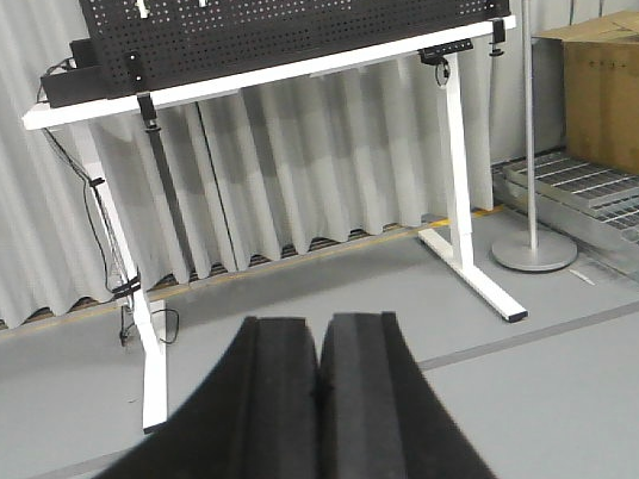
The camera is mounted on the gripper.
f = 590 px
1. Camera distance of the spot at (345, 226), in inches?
91.1 inches
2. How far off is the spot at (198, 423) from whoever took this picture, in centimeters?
8.5 centimeters
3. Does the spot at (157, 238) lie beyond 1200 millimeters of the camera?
yes
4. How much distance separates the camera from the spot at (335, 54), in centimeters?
136.6 centimeters
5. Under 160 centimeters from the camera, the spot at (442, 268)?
no
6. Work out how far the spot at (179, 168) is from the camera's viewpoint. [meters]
2.051 meters
